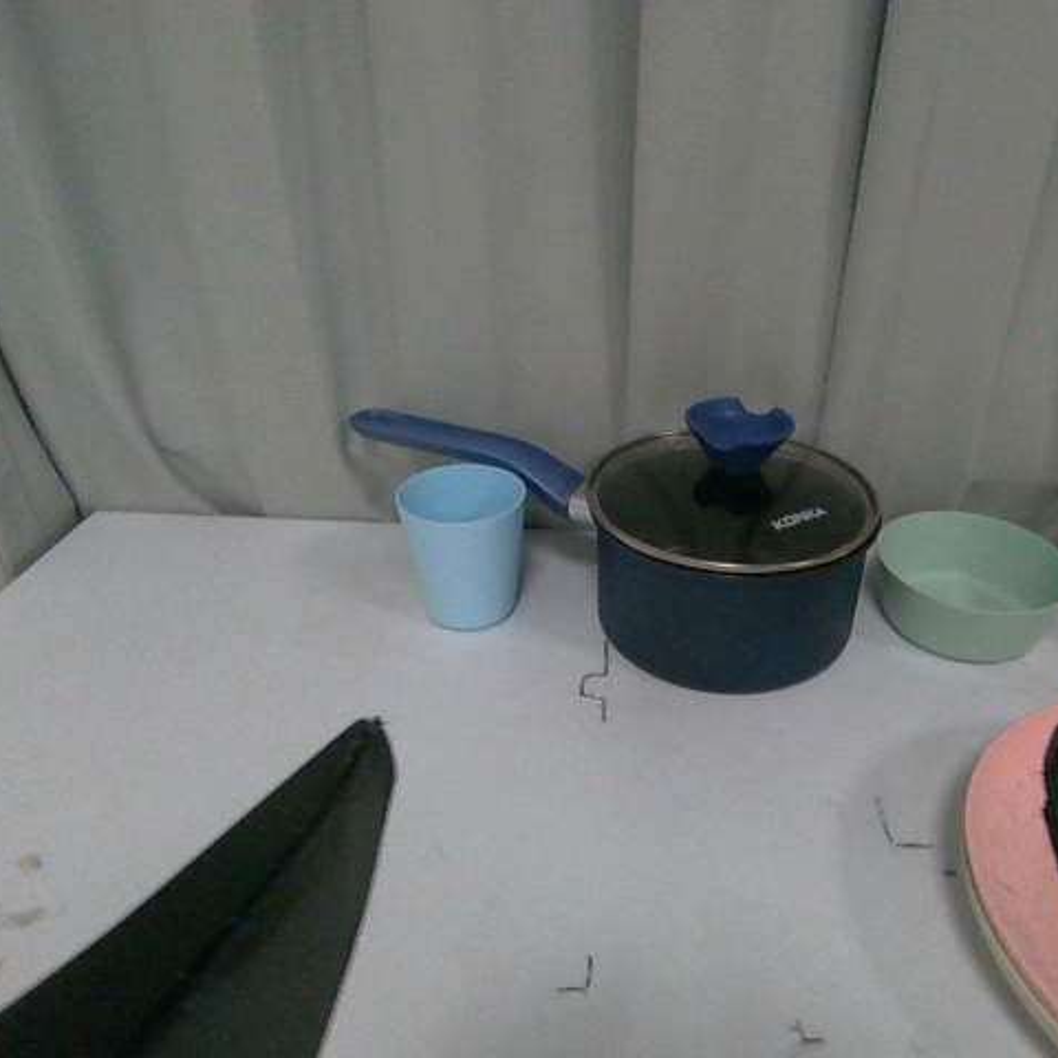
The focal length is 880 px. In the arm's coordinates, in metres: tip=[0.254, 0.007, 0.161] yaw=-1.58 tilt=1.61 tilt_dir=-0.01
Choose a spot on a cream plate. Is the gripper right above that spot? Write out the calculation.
Cream plate: at (988, 944)
Spot straight below the gripper: below the picture
Gap right in the picture ≈ 0.156 m
Gap up in the picture ≈ 0.165 m
Picture right, in the arm's axes = (cos(yaw), sin(yaw)) = (cos(-1.58), sin(-1.58)) = (-0.009, -1.000)
Picture up, in the arm's axes = (-sin(yaw), cos(yaw)) = (1.000, -0.009)
Move = gap right × picture right + gap up × picture up = 0.156 × (-0.009, -1.000) + 0.165 × (1.000, -0.009) = (0.164, -0.157) m
New position = tip + move = (0.254, 0.007) + (0.164, -0.157) = (0.418, -0.150) m
Distance to move = √(0.164² + (-0.157)²) = 0.227 m
Lined up (within 0.02 m)? 0.227 ≥ 0.02, so no
